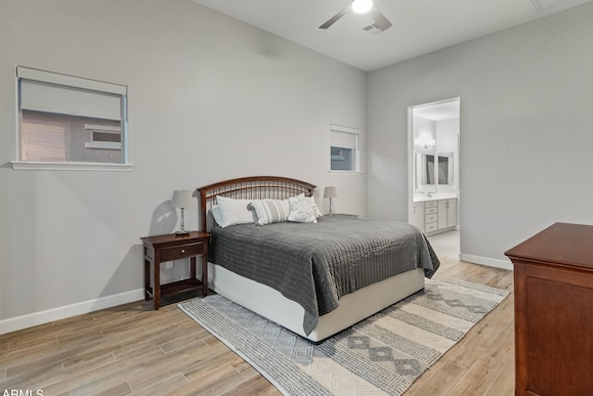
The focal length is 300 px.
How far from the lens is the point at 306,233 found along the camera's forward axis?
9.51 ft

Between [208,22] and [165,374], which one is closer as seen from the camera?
[165,374]

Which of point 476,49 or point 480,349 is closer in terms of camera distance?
point 480,349

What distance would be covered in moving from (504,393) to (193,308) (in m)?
2.52

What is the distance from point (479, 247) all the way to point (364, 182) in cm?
226

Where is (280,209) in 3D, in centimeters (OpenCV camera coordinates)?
(-20, 14, 371)

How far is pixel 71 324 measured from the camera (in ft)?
8.59

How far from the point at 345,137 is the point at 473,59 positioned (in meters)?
2.26

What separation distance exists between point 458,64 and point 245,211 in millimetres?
3922

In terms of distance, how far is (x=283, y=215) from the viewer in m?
3.70

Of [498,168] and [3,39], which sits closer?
[3,39]

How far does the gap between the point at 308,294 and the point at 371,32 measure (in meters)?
3.56

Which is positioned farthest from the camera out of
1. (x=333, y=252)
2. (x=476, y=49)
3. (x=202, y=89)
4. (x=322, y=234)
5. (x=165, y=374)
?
(x=476, y=49)

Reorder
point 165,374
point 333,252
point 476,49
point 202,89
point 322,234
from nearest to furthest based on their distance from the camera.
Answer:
point 165,374
point 333,252
point 322,234
point 202,89
point 476,49

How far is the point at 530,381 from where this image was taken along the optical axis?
135 centimetres

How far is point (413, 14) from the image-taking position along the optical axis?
146 inches

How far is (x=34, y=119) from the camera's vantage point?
8.72 ft

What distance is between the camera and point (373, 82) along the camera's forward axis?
227 inches

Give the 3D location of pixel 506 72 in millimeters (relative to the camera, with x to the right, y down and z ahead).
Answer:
(2892, -1737, 4084)

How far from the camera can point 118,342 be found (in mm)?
2335

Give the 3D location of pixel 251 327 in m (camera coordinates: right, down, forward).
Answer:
(-0.38, 1.10, 2.55)

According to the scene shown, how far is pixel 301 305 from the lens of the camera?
2.21m

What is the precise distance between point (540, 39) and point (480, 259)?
303 cm
